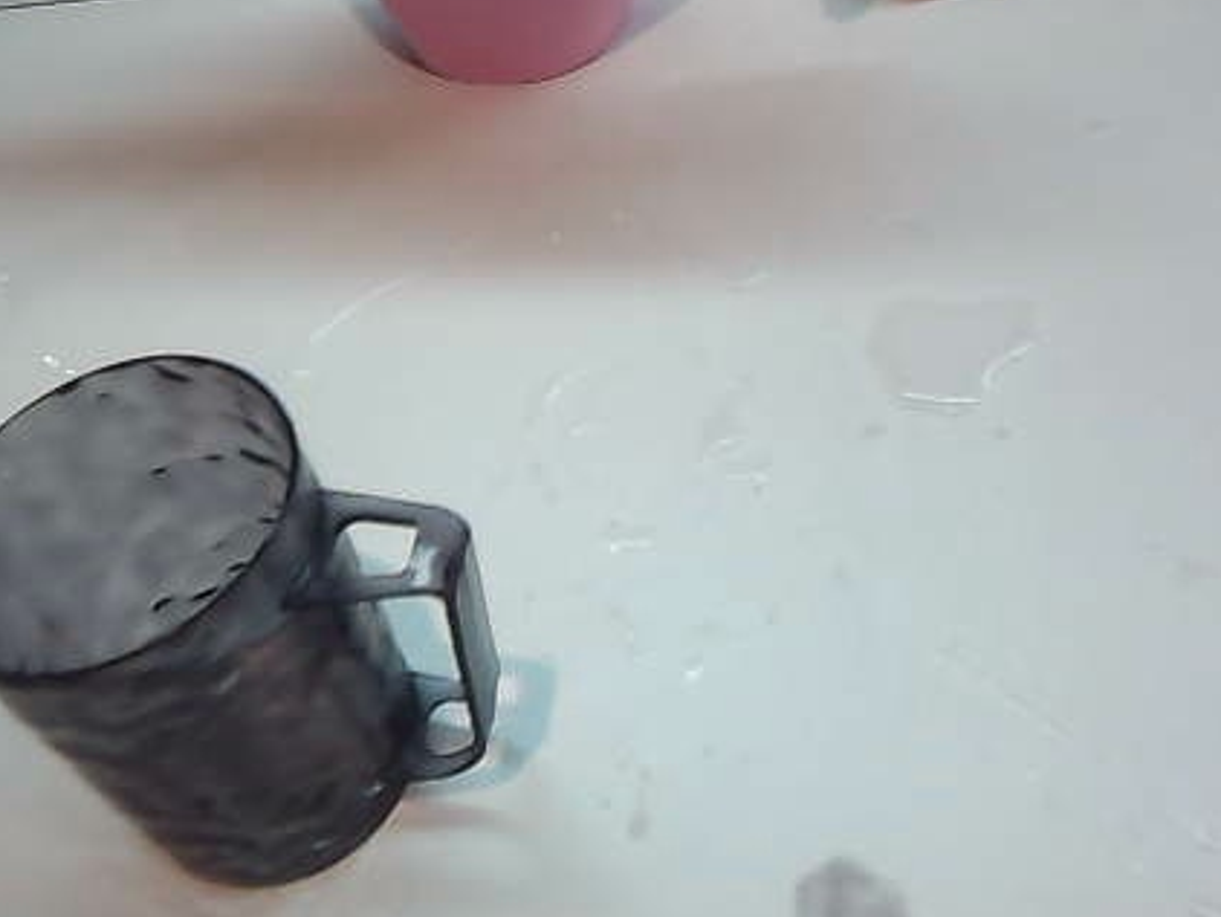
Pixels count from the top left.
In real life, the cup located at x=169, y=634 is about 12.1 cm long.
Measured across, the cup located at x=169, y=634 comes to 7.3 cm.
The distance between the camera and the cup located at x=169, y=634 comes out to 22.6 cm.
